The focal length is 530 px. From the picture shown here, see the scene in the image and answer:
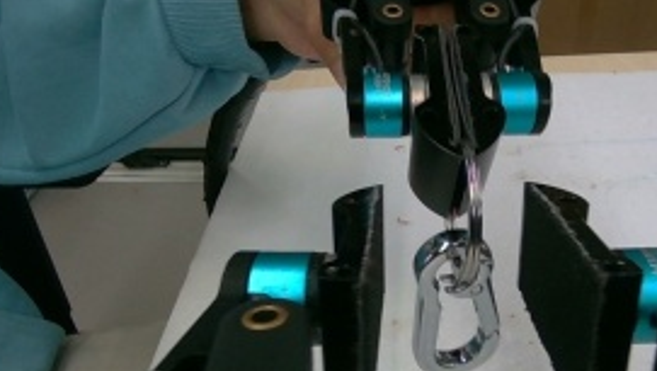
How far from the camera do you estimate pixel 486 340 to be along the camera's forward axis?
135mm

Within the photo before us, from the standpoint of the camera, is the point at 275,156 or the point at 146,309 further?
the point at 146,309

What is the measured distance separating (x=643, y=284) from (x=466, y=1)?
0.094 meters

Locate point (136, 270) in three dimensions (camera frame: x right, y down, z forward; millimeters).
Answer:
(-474, 215, 1387)

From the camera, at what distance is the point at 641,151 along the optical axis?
0.409 meters

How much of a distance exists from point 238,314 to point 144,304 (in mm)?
1311

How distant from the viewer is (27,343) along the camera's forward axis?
0.437 meters

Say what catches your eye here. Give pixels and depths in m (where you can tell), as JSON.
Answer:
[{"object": "thin key ring", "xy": [469, 204]}, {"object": "hanging silver carabiner", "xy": [456, 316], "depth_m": 0.305}]

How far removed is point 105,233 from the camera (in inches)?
59.79

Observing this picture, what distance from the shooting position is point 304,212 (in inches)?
15.98

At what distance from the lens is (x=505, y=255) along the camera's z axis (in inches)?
13.34

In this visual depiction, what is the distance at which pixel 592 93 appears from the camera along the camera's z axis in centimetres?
49.5

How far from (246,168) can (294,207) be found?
2.97 inches

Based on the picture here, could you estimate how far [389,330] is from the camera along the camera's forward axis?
0.305 meters

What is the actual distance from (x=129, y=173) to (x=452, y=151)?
69.38 inches

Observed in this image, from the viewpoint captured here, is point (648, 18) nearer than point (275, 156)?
No

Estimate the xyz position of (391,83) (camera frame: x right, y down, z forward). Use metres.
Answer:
(0.015, -0.024, 0.123)

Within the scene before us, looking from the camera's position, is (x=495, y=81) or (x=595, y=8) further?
(x=595, y=8)
